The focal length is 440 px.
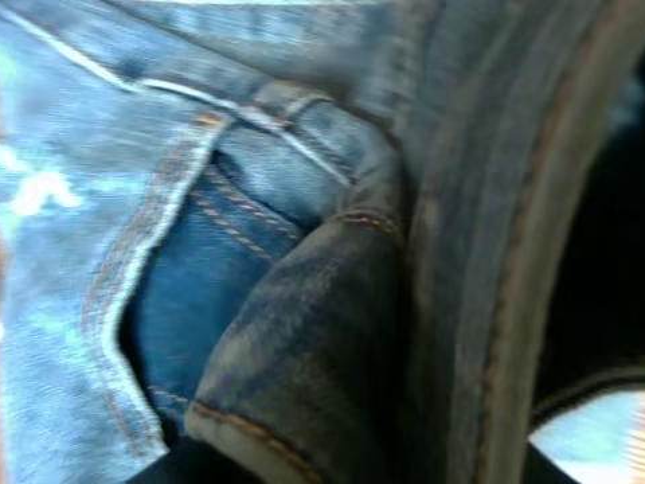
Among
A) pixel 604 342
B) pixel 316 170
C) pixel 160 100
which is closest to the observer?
pixel 604 342

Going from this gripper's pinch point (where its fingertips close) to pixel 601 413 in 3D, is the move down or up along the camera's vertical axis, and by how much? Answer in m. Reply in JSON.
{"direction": "down", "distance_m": 0.030}

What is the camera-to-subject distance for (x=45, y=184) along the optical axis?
0.693 feet

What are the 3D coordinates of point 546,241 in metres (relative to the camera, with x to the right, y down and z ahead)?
(0.032, 0.000, 0.060)

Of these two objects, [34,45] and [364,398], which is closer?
[364,398]

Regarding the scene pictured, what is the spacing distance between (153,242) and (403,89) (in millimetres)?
121

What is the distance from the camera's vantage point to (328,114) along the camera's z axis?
140mm

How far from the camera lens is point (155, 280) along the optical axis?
19.7 cm

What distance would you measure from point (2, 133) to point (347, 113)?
0.565ft

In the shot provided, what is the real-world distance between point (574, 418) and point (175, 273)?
6.70 inches

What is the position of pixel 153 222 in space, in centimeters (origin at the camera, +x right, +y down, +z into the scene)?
(-6.9, -0.8, 18.6)

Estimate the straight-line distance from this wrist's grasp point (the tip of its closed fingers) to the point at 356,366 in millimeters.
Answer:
20

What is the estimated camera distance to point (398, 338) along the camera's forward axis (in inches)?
3.43

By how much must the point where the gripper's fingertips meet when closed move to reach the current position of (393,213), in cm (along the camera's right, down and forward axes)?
(1.2, -4.2, 2.8)

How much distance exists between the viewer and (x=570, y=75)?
0.060m

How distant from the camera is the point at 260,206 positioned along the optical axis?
162 millimetres

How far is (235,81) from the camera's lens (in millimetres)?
153

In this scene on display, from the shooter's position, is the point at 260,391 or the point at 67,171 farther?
the point at 67,171

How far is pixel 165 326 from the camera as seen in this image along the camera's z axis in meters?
0.201

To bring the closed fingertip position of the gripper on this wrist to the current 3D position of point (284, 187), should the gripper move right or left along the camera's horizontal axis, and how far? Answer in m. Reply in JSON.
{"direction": "left", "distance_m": 0.021}

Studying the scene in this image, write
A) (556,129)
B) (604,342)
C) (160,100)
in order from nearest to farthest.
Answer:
(556,129) < (604,342) < (160,100)

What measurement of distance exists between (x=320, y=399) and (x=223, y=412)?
0.050ft

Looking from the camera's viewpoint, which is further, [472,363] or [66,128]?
[66,128]

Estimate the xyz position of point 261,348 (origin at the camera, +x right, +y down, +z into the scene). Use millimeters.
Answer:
(-11, 19, 78)

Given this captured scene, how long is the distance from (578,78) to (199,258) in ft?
0.500

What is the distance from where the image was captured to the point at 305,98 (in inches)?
5.63
